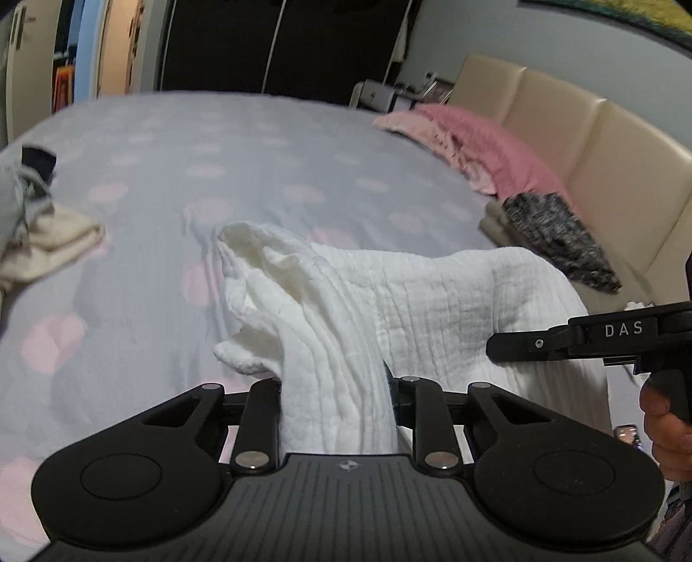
How far is the spot at x=201, y=148 to the beige headboard located at x=606, y=143 (inches)?
51.1 in

Can you tell how far the spot at x=82, y=246 is from the camera (inches)?
10.9 in

Identify whichever of the beige headboard located at x=606, y=143 and the spot at x=201, y=148 lies farther from the camera.
the beige headboard located at x=606, y=143

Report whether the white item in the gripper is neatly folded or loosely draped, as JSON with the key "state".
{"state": "loosely draped"}

The white crinkled muslin cloth located at x=433, y=298 or the spot at x=203, y=226, which one's closer?
the white crinkled muslin cloth located at x=433, y=298

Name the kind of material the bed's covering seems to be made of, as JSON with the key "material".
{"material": "fabric"}

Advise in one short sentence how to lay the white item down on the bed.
Lower it until it rests on the bed, then open the jaws slowly so that it doesn't bunch up.

